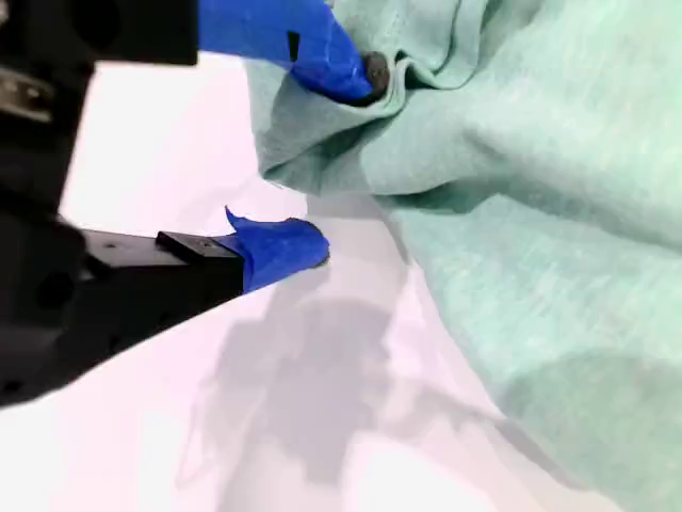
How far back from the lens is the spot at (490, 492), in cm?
13 cm.
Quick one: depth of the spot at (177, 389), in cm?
21 cm.
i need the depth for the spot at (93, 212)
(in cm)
27 cm.
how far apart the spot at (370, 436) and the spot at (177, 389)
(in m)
0.11 m.
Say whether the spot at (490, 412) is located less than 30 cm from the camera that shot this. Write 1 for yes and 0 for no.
1
